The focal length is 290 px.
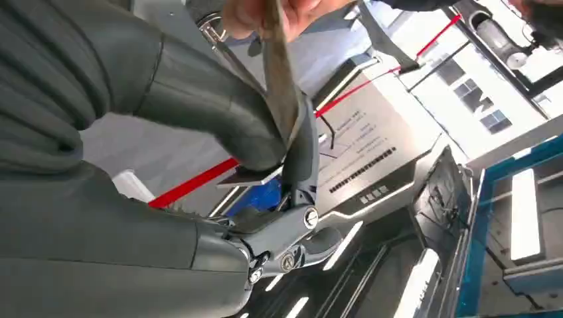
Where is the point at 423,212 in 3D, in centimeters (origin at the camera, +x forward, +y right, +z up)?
(258.1, 127.9, -46.5)

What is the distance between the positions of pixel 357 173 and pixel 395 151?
3.033 feet

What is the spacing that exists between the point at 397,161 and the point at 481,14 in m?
4.16

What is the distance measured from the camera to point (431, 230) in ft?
8.52

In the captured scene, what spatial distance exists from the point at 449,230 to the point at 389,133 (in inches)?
107.55

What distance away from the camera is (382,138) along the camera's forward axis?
17.612 ft

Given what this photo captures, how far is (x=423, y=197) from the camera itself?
103.56 inches

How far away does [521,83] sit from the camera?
173.50 inches

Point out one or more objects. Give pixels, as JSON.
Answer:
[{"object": "card", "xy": [281, 87]}]

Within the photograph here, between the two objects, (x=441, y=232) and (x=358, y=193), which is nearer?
(x=441, y=232)

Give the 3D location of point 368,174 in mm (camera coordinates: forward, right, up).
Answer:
(5818, 1740, -276)

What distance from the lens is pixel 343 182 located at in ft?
20.38

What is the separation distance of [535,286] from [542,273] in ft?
0.37

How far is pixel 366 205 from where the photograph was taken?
20.095ft

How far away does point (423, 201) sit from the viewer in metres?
2.60

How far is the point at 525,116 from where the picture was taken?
4510mm

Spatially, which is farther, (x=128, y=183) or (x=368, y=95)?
(x=368, y=95)
